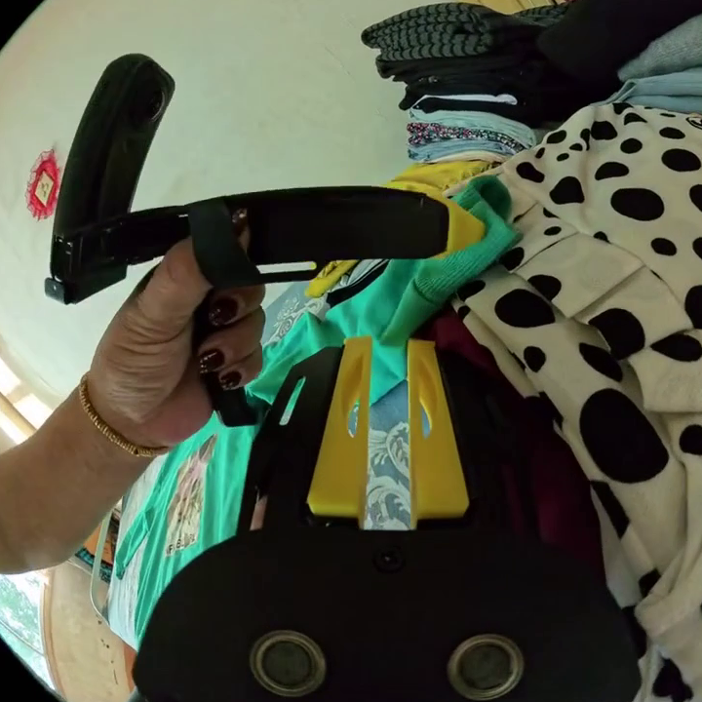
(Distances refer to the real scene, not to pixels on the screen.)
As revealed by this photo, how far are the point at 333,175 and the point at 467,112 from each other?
0.66 m

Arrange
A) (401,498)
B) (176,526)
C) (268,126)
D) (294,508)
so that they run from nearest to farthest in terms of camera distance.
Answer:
1. (294,508)
2. (401,498)
3. (176,526)
4. (268,126)

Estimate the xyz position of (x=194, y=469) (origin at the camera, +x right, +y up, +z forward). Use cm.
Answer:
(-46.9, -34.1, 70.4)

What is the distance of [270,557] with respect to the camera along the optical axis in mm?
46

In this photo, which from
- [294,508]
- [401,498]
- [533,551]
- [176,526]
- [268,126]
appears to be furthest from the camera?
[268,126]

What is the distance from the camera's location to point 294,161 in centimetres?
91.7

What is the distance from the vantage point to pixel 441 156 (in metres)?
0.59

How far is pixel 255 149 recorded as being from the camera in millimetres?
876

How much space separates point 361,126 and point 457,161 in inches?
22.92

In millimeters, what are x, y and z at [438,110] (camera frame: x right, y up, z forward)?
(189, 585, 491)

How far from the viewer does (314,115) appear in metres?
0.82

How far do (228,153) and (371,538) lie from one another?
4.110ft

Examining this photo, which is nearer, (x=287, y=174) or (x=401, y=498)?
(x=401, y=498)

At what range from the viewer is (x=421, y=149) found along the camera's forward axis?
0.66 meters

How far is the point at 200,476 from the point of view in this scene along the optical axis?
642 millimetres

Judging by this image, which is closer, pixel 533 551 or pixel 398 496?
pixel 533 551

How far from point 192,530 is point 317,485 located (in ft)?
2.25

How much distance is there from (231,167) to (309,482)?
1218 mm

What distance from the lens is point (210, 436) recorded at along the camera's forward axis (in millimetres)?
751

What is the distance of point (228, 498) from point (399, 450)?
35.8 centimetres

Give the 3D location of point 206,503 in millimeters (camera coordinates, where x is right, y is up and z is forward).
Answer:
(-333, -334, 520)

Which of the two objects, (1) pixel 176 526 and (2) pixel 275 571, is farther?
(1) pixel 176 526

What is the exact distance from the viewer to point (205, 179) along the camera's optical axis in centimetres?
91.1
